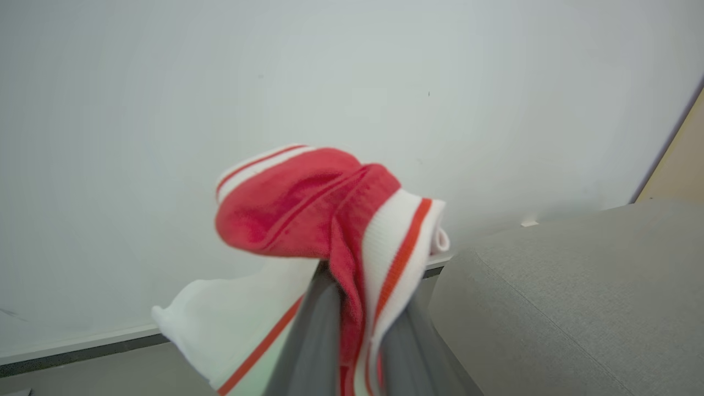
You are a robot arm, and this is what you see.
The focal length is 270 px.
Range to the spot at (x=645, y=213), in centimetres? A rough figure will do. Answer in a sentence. The spot at (x=645, y=213) has a depth from the camera of 71 cm.
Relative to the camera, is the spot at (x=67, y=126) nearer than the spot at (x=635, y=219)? yes
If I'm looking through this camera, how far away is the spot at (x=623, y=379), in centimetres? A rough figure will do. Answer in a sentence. The spot at (x=623, y=379) lies at roughly 34 cm from the camera.
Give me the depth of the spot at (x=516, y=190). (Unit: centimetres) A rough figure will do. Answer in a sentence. Relative to the camera, the spot at (x=516, y=190) sits at a depth of 92 cm.
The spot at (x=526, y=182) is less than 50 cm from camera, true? no
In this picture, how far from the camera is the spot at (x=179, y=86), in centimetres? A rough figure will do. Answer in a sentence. From where the picture was taken, the spot at (x=179, y=86) is about 43 cm away.
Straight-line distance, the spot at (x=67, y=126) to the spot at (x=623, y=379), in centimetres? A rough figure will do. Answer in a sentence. As the crow flies, the spot at (x=67, y=126) to the spot at (x=623, y=379) is 90 cm.
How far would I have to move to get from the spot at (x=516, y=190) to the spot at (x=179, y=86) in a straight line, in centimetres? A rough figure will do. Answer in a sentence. Measured point to point, the spot at (x=516, y=190) and the spot at (x=179, y=86) are 99 cm apart.
